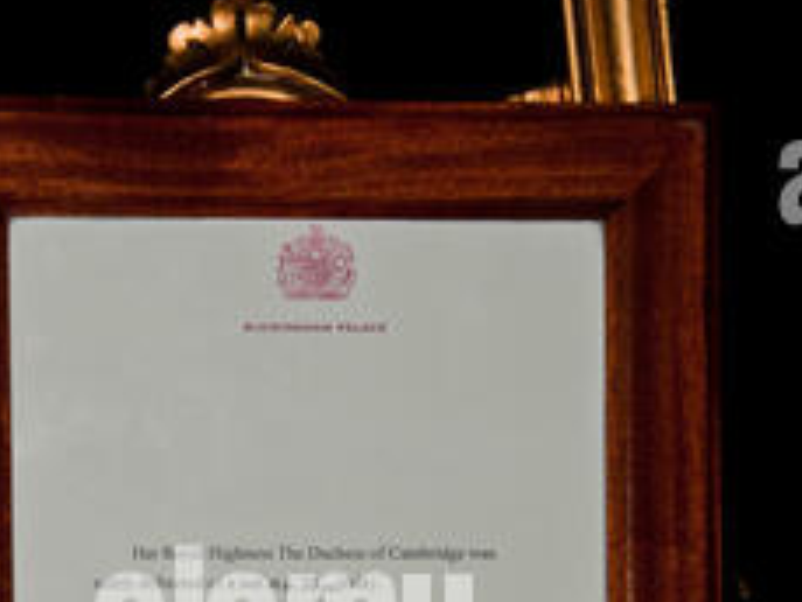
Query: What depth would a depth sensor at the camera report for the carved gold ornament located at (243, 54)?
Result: Approx. 0.951 meters.
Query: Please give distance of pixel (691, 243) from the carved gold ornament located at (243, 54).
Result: Approx. 0.172 meters.
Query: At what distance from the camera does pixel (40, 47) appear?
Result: Approx. 0.985 meters.
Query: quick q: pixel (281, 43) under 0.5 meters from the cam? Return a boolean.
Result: False
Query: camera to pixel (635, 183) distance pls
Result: Approx. 0.912 meters.
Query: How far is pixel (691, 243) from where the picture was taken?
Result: Approx. 0.912 meters.
